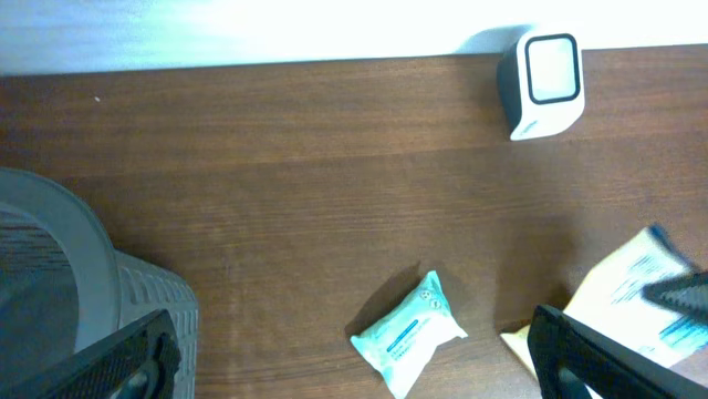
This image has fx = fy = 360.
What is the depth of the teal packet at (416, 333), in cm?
42.0
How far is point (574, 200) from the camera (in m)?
0.50
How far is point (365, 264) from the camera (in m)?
0.46
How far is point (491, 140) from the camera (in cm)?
51.2
